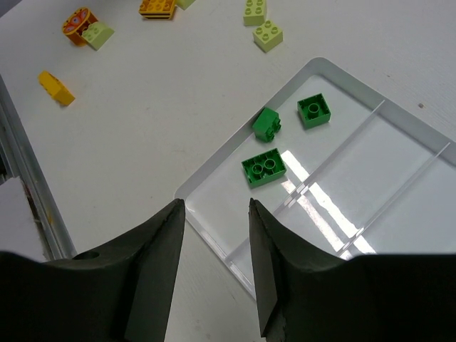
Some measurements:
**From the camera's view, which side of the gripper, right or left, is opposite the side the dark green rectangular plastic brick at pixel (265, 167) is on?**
Left.

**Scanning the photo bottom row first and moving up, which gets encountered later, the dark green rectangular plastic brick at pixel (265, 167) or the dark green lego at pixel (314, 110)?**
The dark green lego.

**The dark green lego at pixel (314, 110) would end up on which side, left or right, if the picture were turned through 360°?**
Right.

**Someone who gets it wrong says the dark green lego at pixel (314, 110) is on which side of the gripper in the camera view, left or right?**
Left.

